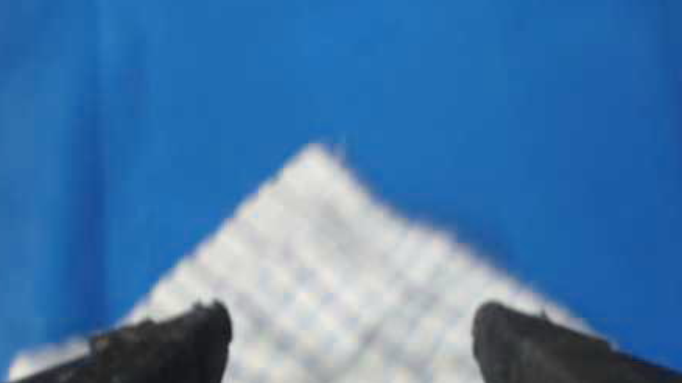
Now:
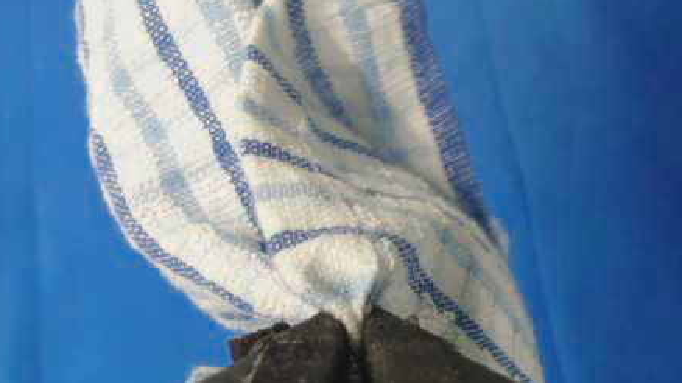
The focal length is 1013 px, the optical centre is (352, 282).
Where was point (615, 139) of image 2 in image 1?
out of view
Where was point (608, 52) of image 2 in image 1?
out of view
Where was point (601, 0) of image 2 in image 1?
out of view
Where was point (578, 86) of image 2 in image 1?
out of view
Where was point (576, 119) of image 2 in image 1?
out of view
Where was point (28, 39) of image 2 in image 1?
out of view
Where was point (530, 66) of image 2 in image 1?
out of view
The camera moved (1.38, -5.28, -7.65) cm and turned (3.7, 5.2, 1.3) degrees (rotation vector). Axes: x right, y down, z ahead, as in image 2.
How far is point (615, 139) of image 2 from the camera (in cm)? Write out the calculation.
Same point in image 1: out of view, so can't triangulate
Estimated depth ≈ 38.1 cm
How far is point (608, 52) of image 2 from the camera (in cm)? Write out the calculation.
Same point in image 1: out of view, so can't triangulate
Estimated depth ≈ 39.3 cm
